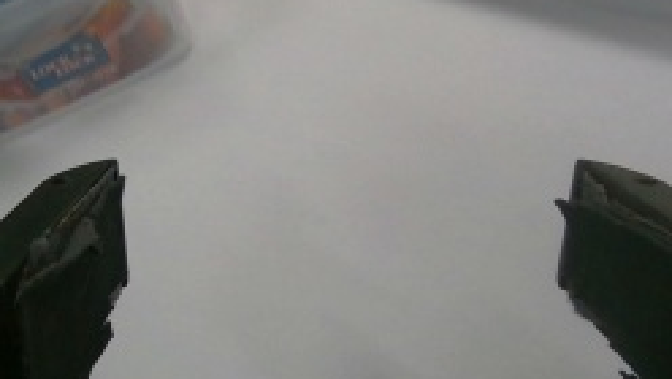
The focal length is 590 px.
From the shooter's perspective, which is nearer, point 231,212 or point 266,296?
point 266,296

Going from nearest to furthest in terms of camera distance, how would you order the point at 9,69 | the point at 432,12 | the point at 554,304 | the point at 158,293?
the point at 554,304 < the point at 158,293 < the point at 9,69 < the point at 432,12

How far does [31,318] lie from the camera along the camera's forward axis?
2.62 inches

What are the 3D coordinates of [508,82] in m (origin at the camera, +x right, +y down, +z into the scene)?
(0.064, -0.040, 0.223)

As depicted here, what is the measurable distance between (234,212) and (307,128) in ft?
0.144

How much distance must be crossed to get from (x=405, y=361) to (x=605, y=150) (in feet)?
0.317

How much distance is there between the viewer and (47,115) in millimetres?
250

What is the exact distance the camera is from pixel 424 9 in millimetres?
255

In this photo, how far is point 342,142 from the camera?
22.0 centimetres

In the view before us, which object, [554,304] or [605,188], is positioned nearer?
[605,188]

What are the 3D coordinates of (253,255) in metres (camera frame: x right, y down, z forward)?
(-0.028, 0.022, 0.197)

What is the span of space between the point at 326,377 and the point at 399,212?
0.192ft

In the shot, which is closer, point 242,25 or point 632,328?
point 632,328

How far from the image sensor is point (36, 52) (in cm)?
22.4

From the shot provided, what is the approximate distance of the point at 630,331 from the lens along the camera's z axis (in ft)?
0.275

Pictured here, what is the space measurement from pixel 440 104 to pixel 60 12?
0.149m

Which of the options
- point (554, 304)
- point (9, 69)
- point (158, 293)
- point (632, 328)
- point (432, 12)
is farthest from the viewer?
point (432, 12)

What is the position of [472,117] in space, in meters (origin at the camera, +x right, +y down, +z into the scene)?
(0.049, -0.026, 0.216)

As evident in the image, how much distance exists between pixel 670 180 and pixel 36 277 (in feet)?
0.602

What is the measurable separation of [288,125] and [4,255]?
165 millimetres

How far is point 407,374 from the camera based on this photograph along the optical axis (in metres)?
0.166

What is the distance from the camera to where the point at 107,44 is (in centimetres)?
23.7

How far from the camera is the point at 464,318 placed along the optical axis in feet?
0.568
